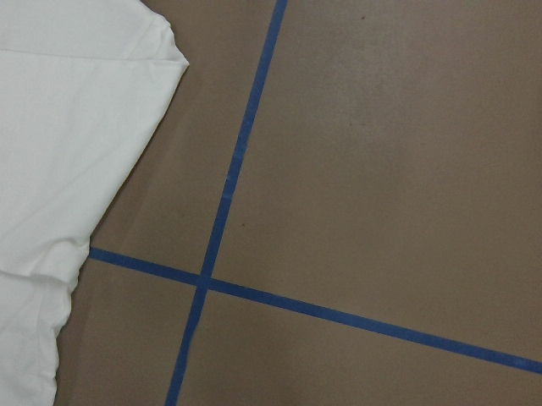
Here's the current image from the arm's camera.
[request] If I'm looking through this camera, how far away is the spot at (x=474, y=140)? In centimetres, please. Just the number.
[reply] 34.4
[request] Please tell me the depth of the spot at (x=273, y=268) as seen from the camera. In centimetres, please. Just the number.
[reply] 34.1
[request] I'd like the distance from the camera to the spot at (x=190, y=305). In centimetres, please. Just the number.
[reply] 34.0
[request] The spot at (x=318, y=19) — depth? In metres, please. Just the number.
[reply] 0.354
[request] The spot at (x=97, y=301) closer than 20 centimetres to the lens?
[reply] No.
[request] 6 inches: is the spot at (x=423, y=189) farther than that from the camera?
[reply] Yes.
